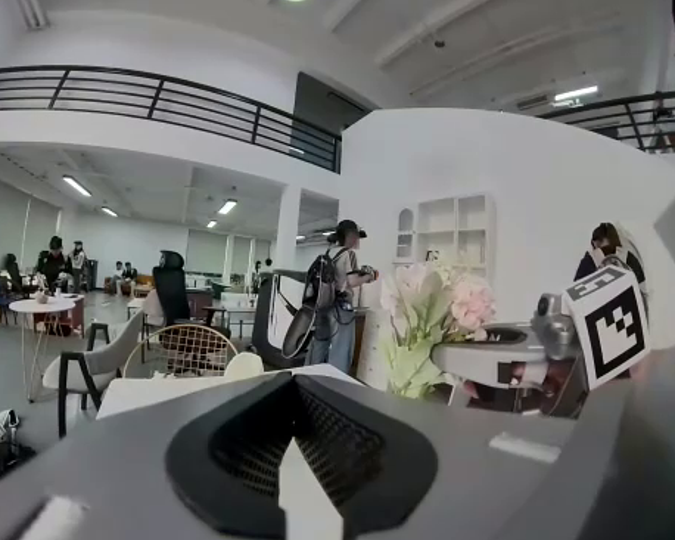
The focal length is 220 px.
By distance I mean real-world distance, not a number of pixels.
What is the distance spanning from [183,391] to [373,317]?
2017mm

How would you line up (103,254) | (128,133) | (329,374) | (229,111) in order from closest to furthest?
(329,374), (128,133), (229,111), (103,254)

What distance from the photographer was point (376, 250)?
3056mm

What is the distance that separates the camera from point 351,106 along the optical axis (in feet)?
16.453

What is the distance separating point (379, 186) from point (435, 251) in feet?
4.185

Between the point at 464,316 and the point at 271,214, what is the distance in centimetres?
530.0

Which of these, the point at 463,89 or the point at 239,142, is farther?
the point at 463,89

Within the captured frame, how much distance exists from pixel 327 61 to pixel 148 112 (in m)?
3.519

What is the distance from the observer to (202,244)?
5.085 meters

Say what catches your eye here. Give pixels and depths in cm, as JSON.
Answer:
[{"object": "flowers", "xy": [438, 313], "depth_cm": 19.4}]

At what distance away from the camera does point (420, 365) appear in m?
0.208

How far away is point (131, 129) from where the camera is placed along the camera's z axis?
1.727 metres

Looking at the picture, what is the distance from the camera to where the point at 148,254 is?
15.409 feet

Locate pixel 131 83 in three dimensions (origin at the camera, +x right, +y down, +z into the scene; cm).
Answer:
(-267.1, -265.5, 167.0)

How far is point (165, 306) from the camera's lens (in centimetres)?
143.3

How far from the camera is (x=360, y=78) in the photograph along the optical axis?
159.31 inches

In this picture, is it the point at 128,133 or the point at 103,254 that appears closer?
the point at 128,133

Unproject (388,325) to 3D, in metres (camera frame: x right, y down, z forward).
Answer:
(0.496, 0.527, 2.141)
